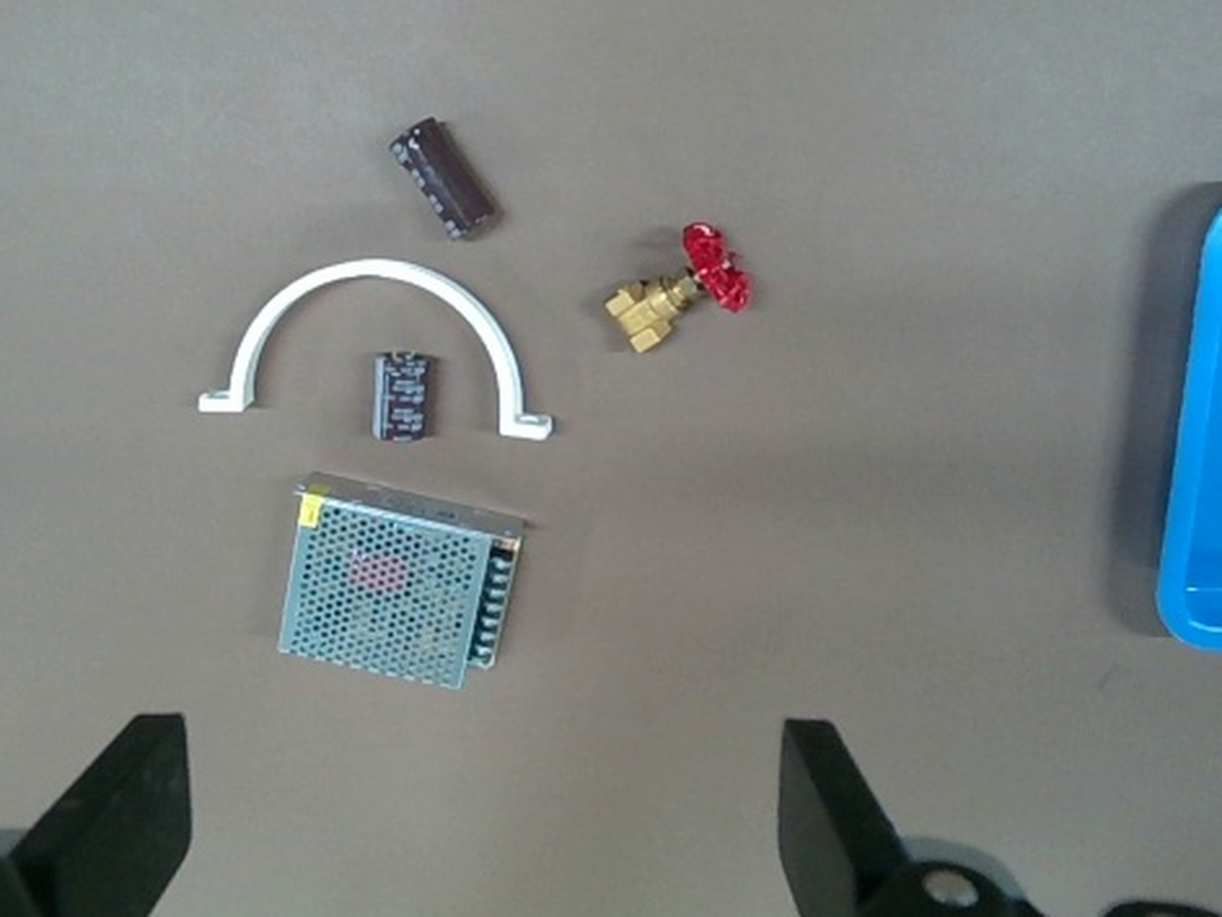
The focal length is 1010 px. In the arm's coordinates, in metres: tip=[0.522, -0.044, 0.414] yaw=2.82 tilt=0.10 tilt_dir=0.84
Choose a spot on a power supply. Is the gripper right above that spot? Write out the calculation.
Power supply: pixel (397, 586)
Spot straight below the gripper: (556, 374)
Error right in the picture ≈ -0.092 m
Error up in the picture ≈ -0.116 m
Picture right, in the arm's axes = (cos(yaw), sin(yaw)) = (cos(2.82), sin(2.82)) = (-0.949, 0.316)
Picture up, in the arm's axes = (-sin(yaw), cos(yaw)) = (-0.316, -0.949)
Move = error right × picture right + error up × picture up = -0.092 × (-0.949, 0.316) + (-0.116) × (-0.316, -0.949) = (0.124, 0.081) m
New position = tip + move = (0.522, -0.044) + (0.124, 0.081) = (0.646, 0.037) m
Distance to move = √(0.124² + 0.081²) = 0.148 m
Lined up (within 0.02 m)? 0.148 ≥ 0.02, so no
